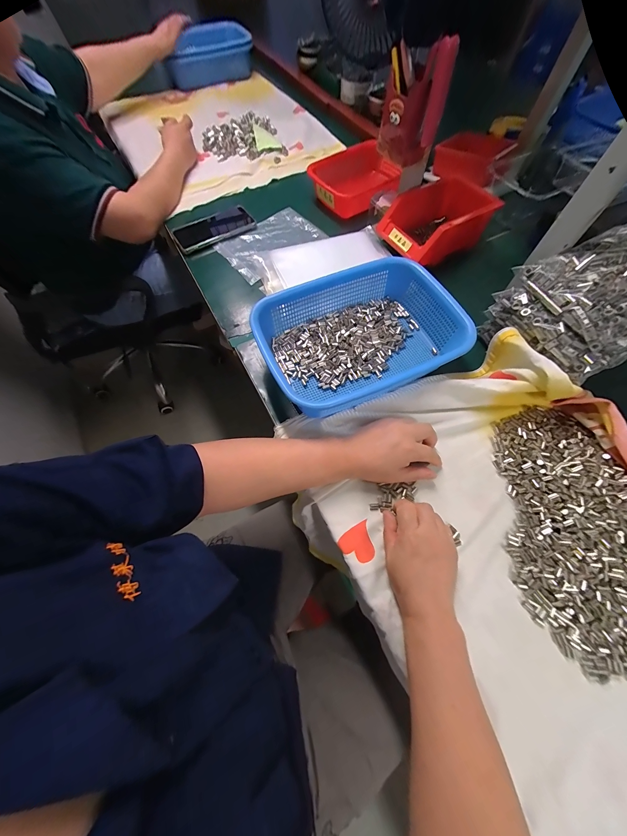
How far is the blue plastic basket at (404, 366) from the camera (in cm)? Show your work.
Opposite edges: (269, 370), (452, 296)
Physical size ≈ 30.1 cm
Apparent size = sqrt((452 - 269)^2 + (370 - 296)^2) = 197 px
Focal length ≈ 280 px
Distance from the camera = focal length * physical size / apparent size = 280 * 30.1 / 197 = 42.8 cm
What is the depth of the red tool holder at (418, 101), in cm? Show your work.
Opposite edges: (440, 38), (410, 166)
Physical size ≈ 20.0 cm
Apparent size = sqrt((440 - 410)^2 + (166 - 38)^2) = 131 px
Distance from the camera = focal length * physical size / apparent size = 280 * 20.0 / 131 = 42.7 cm
